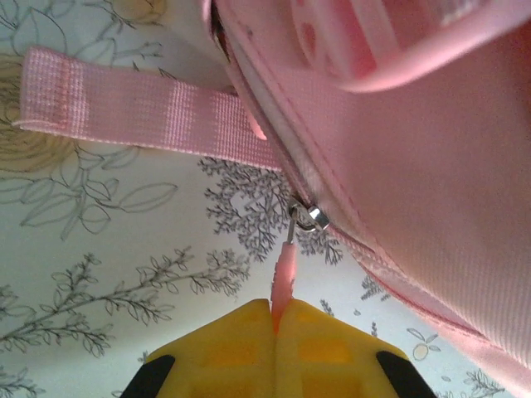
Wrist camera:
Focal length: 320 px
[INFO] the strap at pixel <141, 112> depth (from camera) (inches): 5
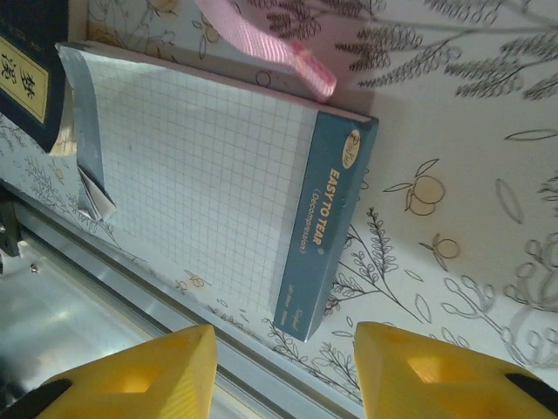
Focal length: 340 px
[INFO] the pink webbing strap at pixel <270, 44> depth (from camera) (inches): 4
